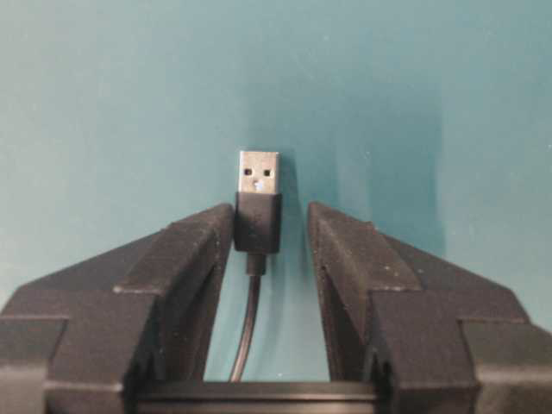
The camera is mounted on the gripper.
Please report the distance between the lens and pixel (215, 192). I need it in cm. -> 15.5 centimeters.
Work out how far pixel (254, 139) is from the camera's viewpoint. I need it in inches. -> 6.0 inches.
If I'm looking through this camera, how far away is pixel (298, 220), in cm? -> 16.0 centimeters.
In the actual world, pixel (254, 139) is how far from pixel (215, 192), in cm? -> 1.8 centimeters.
